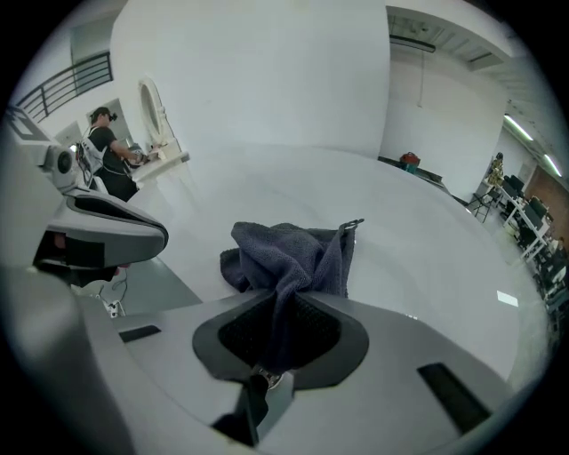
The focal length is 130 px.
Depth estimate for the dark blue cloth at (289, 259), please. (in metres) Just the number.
0.108
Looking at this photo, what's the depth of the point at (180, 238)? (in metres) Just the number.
0.203
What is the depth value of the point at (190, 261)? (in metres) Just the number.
0.169
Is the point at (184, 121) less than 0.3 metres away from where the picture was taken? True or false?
false
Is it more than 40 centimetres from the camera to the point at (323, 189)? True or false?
false
